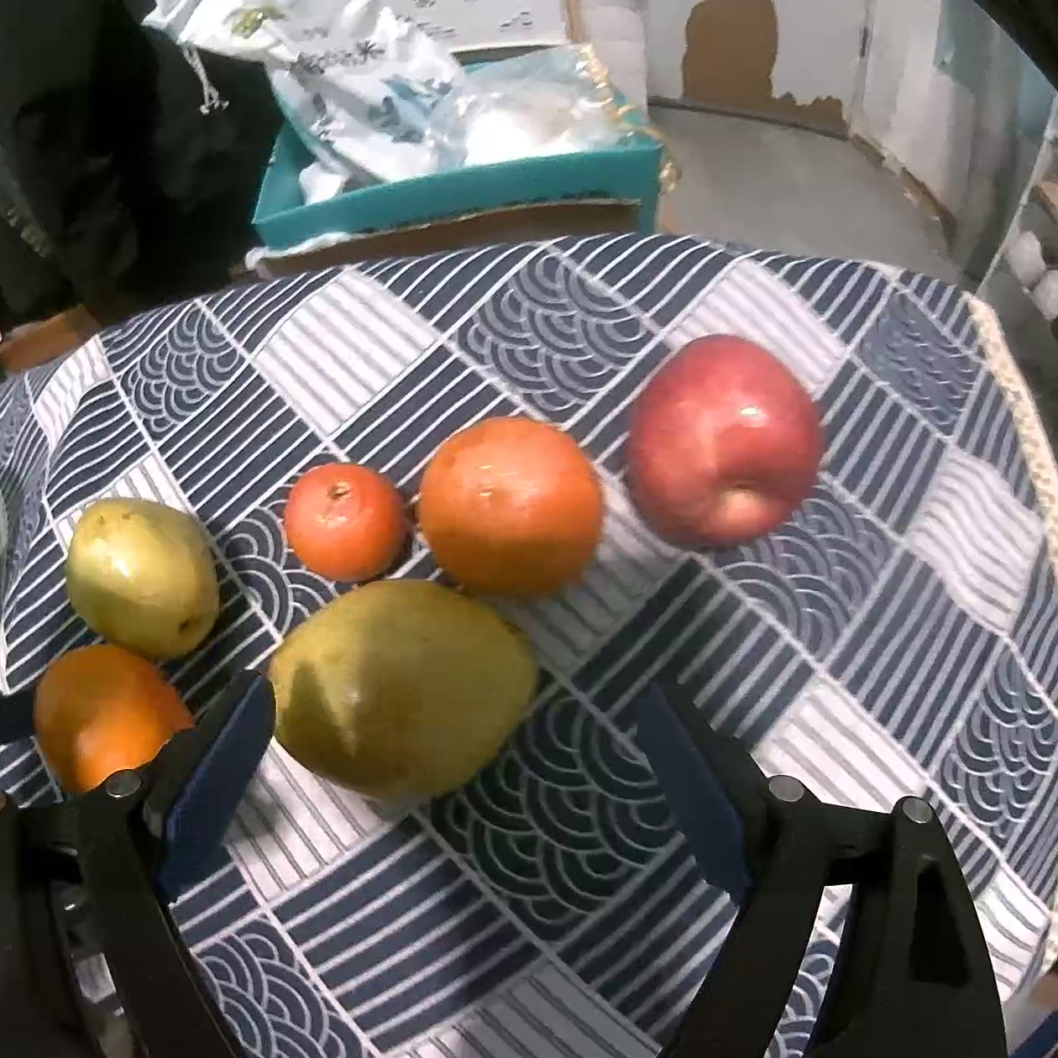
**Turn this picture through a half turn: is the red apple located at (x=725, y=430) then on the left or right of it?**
left

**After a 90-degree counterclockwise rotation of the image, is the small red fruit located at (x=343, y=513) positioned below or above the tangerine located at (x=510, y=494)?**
below

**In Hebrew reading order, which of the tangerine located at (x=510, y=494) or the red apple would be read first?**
the red apple

